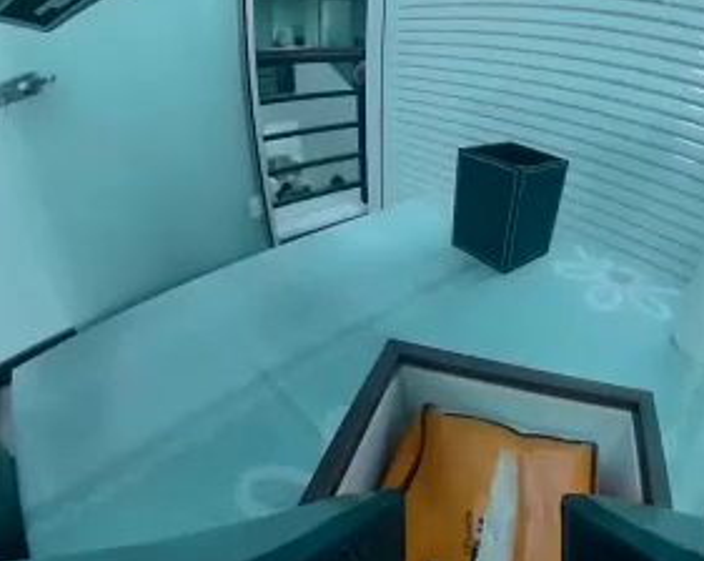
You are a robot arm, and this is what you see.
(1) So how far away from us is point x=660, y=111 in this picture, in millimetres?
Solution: 366 mm
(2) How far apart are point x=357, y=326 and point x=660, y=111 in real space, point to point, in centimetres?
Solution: 47.6 cm
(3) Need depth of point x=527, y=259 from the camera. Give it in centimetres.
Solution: 45.6 cm
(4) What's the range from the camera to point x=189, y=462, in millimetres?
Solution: 280 mm
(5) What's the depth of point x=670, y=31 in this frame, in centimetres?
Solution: 32.2 cm
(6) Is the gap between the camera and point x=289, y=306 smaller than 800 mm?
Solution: yes
